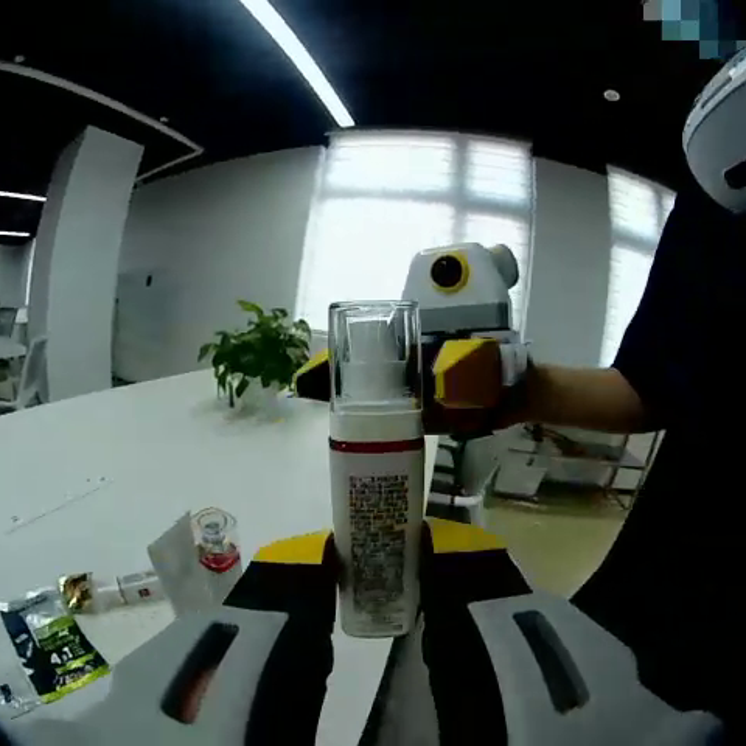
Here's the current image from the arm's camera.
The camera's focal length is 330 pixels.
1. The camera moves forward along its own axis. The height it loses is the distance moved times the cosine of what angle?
80 deg
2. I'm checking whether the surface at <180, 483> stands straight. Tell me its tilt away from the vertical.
90 deg
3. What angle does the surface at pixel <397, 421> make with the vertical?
16 deg
